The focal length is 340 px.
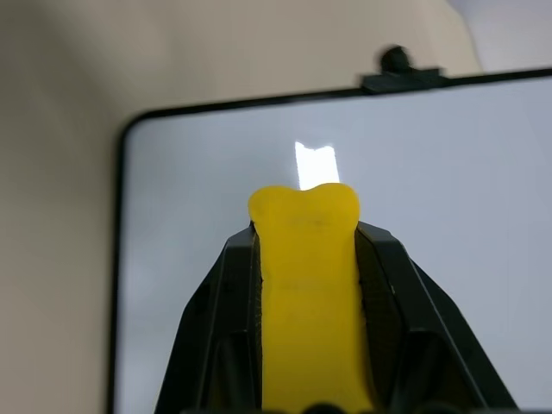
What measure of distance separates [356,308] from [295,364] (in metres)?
0.019

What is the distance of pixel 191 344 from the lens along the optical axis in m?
0.061

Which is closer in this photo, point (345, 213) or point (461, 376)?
point (461, 376)

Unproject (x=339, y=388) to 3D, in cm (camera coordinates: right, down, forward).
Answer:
(1.5, 4.0, 7.4)

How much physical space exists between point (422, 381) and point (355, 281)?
1.03 inches

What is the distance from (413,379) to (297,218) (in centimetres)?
4.6

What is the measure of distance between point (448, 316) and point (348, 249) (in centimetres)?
3.0

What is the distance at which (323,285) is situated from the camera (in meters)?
0.084

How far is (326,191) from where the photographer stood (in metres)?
0.098

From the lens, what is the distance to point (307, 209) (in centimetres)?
9.5

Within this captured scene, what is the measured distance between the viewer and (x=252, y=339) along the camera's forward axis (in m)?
0.062

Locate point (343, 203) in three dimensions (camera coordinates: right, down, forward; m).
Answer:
(0.020, -0.001, 0.096)

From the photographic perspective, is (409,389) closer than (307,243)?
Yes

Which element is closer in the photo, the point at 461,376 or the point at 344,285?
the point at 461,376

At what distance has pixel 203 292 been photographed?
7.0cm

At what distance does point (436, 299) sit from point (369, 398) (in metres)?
0.027

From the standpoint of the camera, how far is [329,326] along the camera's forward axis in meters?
0.079

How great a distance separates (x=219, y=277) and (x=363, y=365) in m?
0.038

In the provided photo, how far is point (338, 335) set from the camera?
78mm

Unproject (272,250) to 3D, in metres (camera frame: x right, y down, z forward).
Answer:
(0.000, 0.011, 0.089)

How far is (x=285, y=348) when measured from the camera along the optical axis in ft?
0.252
